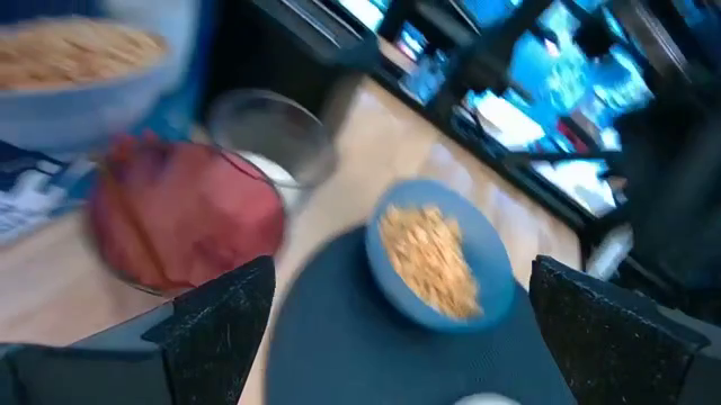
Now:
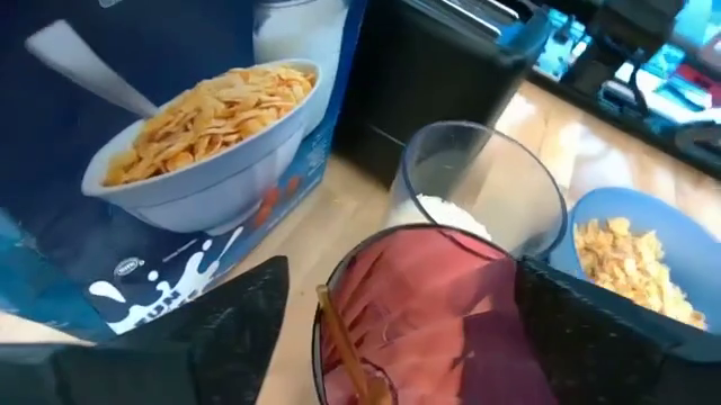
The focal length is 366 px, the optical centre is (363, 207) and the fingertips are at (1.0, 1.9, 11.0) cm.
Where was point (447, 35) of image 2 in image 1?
[289, 35]
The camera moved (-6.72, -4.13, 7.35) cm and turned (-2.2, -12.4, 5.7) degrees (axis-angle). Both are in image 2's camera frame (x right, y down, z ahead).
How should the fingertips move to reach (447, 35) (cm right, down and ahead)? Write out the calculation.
Match in image 1: (289, 35)
Lens distortion: small
With the camera's turn undone = (289, 35) rotated by (2.2, 12.4, -5.7) degrees = (351, 26)
Disparity in x = 351 - 447 = -96 px
Pixels from centre = 351 - 363 = -12 px
Depth = (focal length * move right - pixels from centre * move ahead) / disparity = (366 * (-6.72) - (-12) * 7.35) / (-96) = (-2459.52 - (-88.2)) / (-96) = -2371.32 / (-96) = 24.7 cm
Right of the camera = (x - centre x) * depth / focal length = (447 - 363) * 24.7 / 366 = 5.7 cm
Down from the camera = (y - centre y) * depth / focal length = (35 - 207) * 24.7 / 366 = -11.6 cm
Offset = (right, down, depth) - fingertips = (5.7, -11.6, 24.7) - (1.0, 1.9, 11.0) = (4.7, -13.5, 13.7) cm
Is that point where the fingertips would close? no
